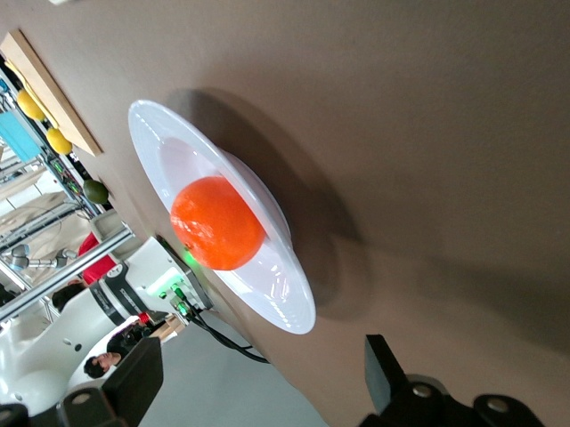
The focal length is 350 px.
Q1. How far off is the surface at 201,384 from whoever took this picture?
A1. Around 828 millimeters.

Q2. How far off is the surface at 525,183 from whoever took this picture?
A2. Around 110 millimeters.

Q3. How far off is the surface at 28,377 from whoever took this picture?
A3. Around 629 millimeters.

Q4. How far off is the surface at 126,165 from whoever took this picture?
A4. Around 588 millimeters.

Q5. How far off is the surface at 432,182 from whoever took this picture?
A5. Around 137 millimeters.

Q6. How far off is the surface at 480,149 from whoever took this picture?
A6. Around 115 millimeters.

